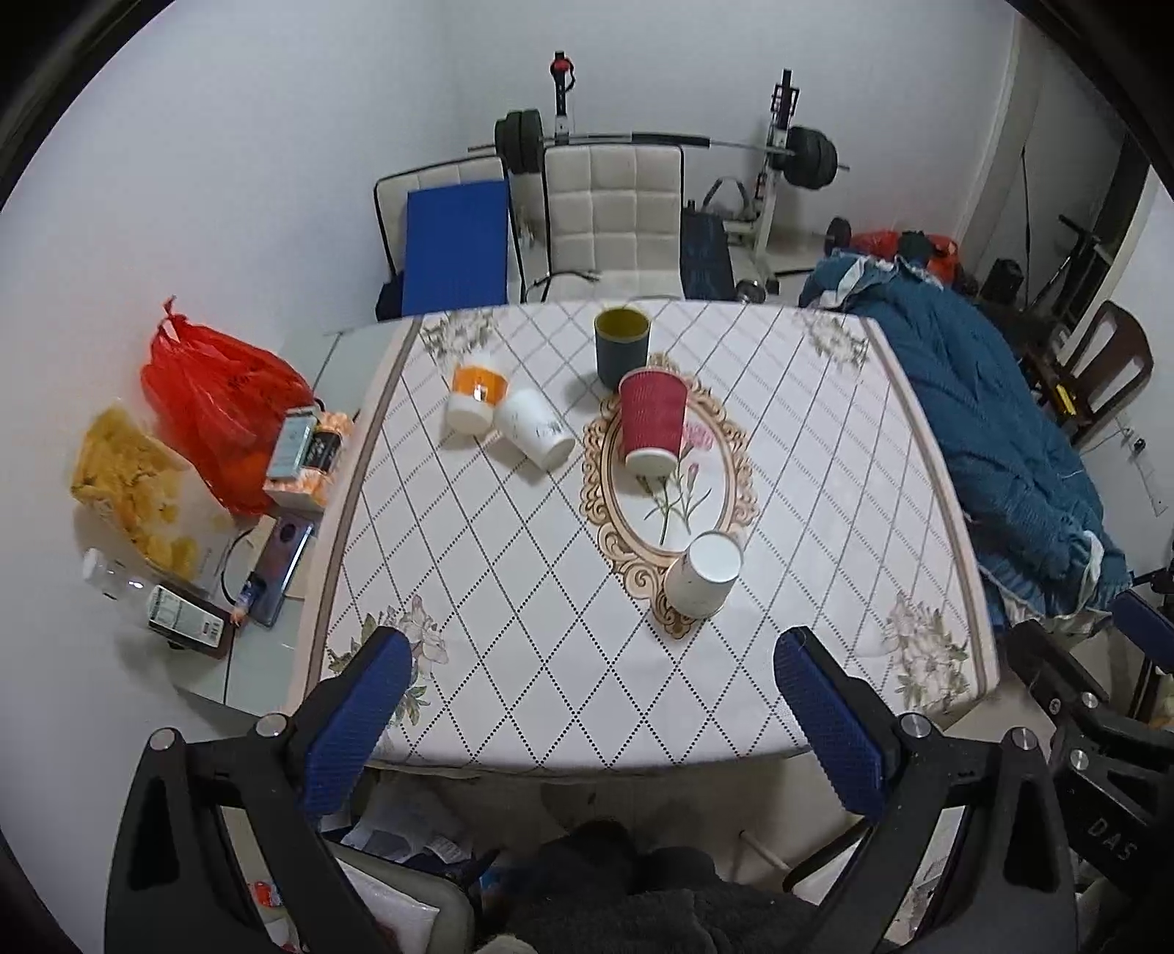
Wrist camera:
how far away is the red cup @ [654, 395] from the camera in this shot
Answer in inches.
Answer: 20.8
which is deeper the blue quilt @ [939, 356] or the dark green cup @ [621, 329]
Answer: blue quilt
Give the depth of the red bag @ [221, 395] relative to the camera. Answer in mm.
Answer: 473
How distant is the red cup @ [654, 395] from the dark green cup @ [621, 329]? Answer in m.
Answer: 0.120
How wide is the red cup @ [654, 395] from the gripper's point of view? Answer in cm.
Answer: 7.5
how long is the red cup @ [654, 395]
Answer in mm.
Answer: 134
